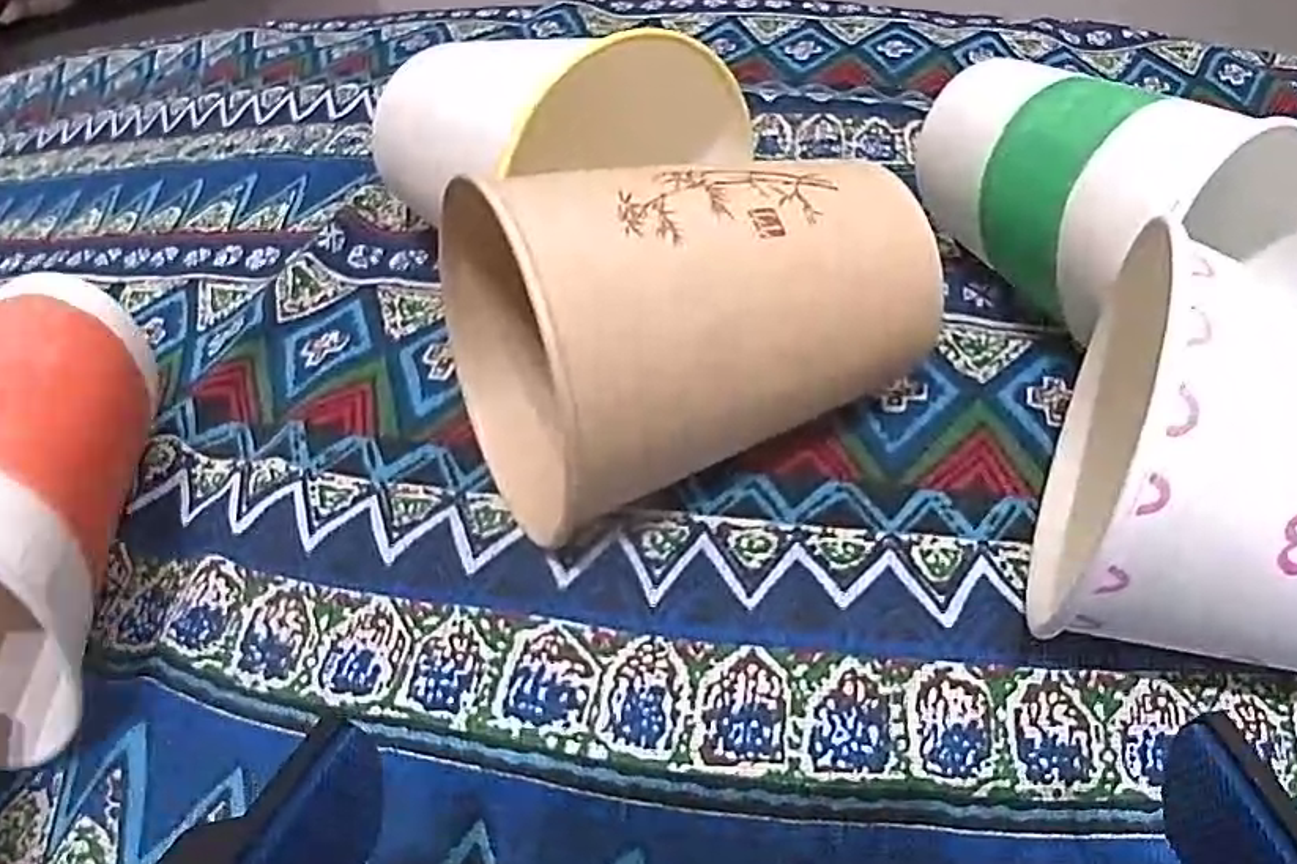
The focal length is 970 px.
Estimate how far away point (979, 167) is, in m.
0.222
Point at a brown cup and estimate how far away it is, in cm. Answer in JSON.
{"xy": [645, 325], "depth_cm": 15.4}
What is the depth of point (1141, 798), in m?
0.148
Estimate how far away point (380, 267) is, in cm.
26.3
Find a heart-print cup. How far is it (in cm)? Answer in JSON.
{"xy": [1266, 481], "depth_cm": 12.3}
